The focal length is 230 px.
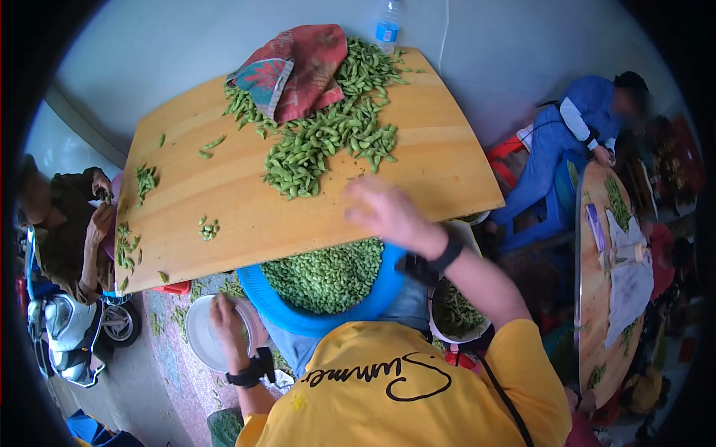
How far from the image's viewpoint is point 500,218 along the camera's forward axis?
1.139m

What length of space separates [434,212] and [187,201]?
50.8 centimetres

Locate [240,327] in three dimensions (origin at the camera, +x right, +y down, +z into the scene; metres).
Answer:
(-0.208, 0.147, 0.329)

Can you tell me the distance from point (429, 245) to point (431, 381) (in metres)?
0.165

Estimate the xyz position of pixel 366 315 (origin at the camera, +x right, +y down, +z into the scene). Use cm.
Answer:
(0.9, 17.9, 52.9)

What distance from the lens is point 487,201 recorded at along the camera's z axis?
0.442 m

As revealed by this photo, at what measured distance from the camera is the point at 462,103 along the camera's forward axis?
3.742ft

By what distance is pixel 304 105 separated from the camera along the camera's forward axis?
39.9 centimetres

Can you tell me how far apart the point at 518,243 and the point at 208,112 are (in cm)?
145.8

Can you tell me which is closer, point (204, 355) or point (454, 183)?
point (454, 183)

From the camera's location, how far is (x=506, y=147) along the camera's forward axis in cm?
114.5

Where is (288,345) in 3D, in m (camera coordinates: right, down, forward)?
(-0.184, 0.261, 0.504)

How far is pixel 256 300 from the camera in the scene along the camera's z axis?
0.479 m

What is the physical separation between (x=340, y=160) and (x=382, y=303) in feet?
1.090

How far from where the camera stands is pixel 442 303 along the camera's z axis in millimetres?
842

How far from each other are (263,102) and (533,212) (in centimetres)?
164.6

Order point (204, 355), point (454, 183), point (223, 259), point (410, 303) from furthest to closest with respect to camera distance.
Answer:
point (204, 355) → point (410, 303) → point (454, 183) → point (223, 259)

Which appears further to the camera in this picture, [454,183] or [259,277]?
[259,277]

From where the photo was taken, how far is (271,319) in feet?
1.541

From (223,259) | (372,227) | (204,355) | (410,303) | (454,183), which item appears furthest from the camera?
(204,355)

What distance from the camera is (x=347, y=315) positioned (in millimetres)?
575

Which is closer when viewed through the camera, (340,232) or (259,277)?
(340,232)

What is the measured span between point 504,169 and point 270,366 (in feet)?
4.802
